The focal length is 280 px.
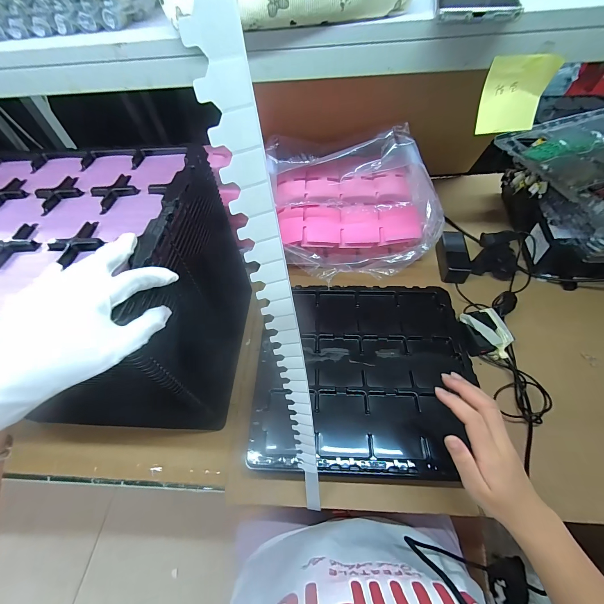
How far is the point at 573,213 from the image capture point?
573 mm

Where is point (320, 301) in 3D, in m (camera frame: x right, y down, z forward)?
(0.039, 0.000, 0.588)

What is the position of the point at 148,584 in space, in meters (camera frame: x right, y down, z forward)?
(-0.512, 0.940, 0.932)

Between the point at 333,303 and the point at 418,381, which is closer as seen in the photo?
the point at 418,381

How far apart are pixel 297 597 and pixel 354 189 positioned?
0.678 metres

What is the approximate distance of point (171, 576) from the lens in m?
0.940

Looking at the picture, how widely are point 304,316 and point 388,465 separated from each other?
0.288 m

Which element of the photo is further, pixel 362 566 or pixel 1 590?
pixel 1 590

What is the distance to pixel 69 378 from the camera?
0.735 ft

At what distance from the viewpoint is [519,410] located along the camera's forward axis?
0.487 m

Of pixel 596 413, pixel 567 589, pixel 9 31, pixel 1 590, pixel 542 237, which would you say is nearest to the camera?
pixel 567 589

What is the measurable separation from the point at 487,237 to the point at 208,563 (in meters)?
1.314

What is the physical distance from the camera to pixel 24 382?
20.6cm

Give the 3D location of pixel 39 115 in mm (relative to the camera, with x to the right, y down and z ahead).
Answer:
(-604, -428, 644)

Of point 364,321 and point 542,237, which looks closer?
point 364,321

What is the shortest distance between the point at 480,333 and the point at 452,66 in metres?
0.427

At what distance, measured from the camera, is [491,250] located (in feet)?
2.179

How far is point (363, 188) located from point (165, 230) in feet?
1.588

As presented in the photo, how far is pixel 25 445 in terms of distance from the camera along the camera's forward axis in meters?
0.489

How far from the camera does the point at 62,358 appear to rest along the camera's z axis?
0.738 ft

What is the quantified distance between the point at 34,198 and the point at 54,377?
31.6 cm

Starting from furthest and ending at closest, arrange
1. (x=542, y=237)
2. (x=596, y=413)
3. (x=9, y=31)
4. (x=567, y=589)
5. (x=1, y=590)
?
1. (x=1, y=590)
2. (x=542, y=237)
3. (x=596, y=413)
4. (x=9, y=31)
5. (x=567, y=589)

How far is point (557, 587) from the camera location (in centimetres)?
28.3
